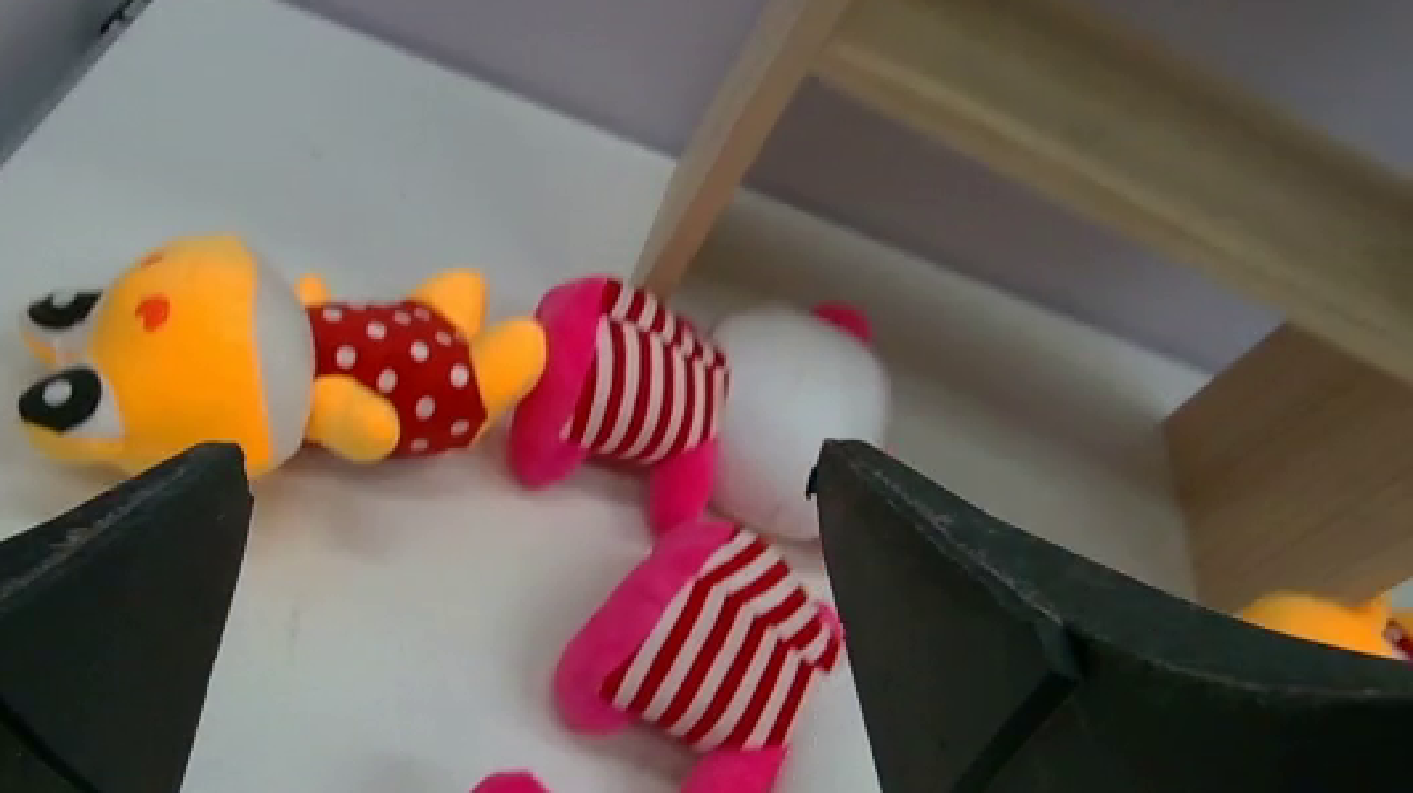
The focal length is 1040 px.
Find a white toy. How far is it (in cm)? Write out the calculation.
Location: (809, 383)
Edges: (801, 311), (801, 539)
Apparent size = 539 − 311 = 228 px
Physical size ≈ 11.2 cm
Distance = focal length × physical size ÷ apparent size = 1040 × 11.2 ÷ 228 = 51.1 cm
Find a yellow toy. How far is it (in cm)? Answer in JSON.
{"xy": [197, 346], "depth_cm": 36.4}
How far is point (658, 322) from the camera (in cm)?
48.2
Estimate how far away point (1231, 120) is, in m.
0.518
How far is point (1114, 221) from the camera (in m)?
0.424
